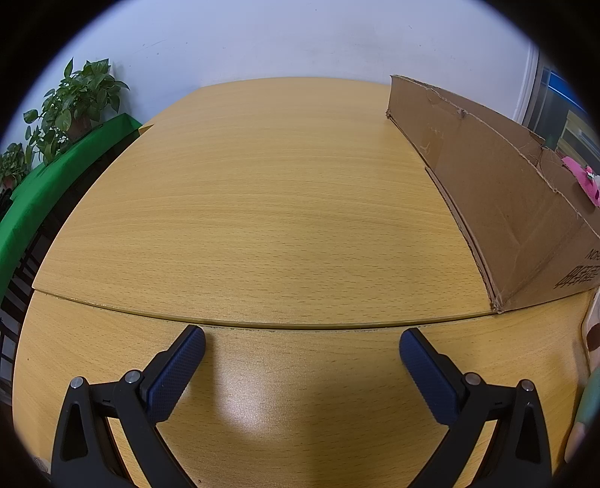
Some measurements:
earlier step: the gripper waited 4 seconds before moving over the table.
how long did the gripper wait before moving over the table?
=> it waited 4 seconds.
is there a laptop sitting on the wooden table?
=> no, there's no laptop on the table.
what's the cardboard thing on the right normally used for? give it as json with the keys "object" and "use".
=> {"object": "cardboard box", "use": "storing or shipping things"}
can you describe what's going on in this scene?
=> a two-fingered gripper is held open over a light wooden table that's mostly clear. an open cardboard box sits along the right side, with something pink poking out of it. over on the left, leafy potted plants stand on a green surface near a pale wall.
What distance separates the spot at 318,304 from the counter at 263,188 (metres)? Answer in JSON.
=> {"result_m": 0.106}
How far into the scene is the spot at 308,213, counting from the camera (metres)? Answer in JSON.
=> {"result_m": 0.158}
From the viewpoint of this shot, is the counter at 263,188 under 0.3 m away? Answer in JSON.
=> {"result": true}
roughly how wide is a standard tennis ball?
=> a standard tennis ball is about 6.7 centimeters across.
